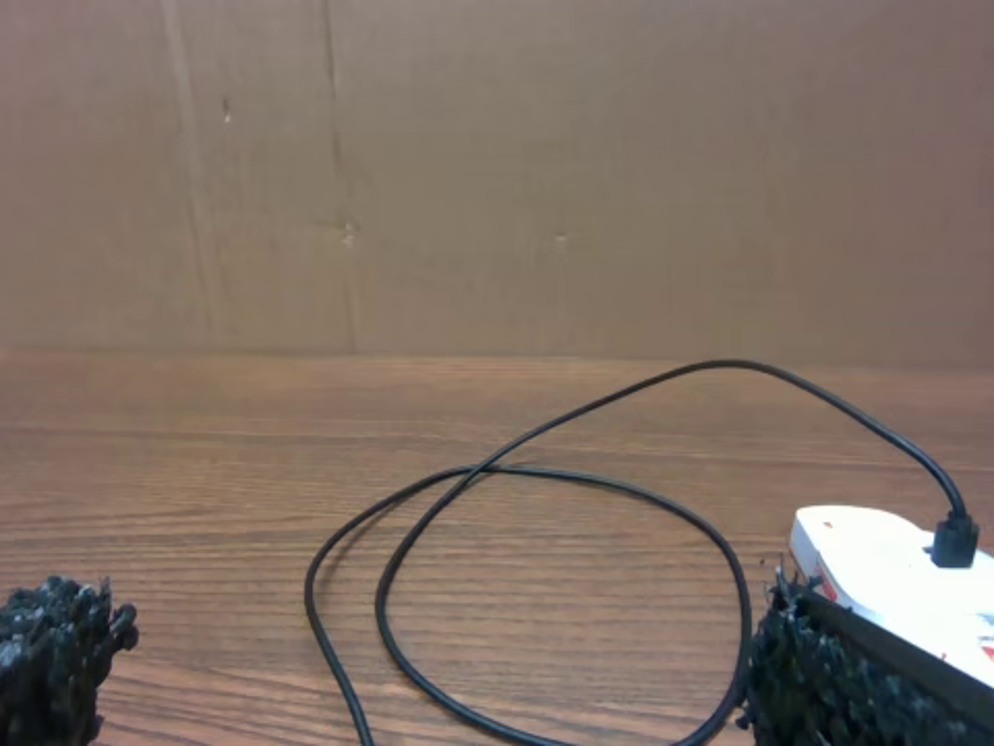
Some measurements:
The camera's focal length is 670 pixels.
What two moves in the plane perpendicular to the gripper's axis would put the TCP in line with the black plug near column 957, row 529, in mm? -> right: 213 millimeters and down: 102 millimeters
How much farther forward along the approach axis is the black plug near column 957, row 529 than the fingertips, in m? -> approximately 0.152 meters
